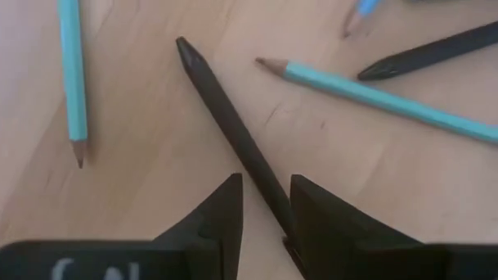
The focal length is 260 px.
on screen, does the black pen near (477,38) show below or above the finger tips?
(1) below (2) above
2
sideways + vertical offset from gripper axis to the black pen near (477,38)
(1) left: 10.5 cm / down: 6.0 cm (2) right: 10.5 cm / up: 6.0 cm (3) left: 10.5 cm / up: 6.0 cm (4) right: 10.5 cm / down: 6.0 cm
2
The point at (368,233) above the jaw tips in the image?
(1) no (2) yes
1
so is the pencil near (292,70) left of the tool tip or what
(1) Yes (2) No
2
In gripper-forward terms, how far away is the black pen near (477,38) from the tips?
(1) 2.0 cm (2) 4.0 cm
2
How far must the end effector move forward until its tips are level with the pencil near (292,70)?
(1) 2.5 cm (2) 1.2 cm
1
